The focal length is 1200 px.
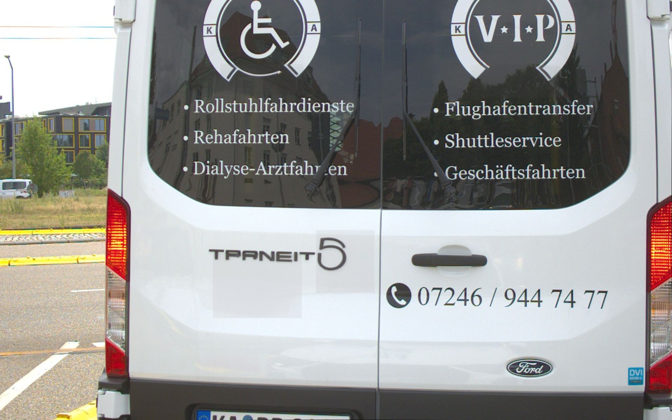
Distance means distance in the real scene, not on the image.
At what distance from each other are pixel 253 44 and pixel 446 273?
0.97 m

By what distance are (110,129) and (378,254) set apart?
38.0 inches

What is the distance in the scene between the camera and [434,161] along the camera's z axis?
3817 mm

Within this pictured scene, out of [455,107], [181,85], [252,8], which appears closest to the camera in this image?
[455,107]

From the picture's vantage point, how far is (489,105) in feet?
12.7

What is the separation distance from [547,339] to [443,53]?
37.7 inches

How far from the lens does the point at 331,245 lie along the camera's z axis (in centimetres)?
384

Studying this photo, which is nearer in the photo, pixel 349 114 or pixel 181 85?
pixel 349 114

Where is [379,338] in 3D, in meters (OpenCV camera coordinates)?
(0.15, 0.42, 3.80)

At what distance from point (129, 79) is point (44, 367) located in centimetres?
574

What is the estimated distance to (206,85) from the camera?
152 inches

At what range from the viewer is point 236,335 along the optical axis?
12.8 ft

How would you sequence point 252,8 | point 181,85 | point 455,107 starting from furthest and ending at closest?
point 181,85 > point 252,8 > point 455,107

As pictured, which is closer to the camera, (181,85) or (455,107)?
(455,107)

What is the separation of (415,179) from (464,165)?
164 mm

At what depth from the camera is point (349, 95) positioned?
3850mm

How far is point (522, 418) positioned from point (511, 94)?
1008mm

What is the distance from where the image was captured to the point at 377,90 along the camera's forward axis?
384 centimetres

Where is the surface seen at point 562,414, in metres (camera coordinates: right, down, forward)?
(0.70, 0.64, 3.68)

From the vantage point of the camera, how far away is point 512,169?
12.4 ft

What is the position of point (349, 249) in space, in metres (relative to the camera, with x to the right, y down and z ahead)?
(0.05, 0.14, 3.84)

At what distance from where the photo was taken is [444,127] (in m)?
3.80
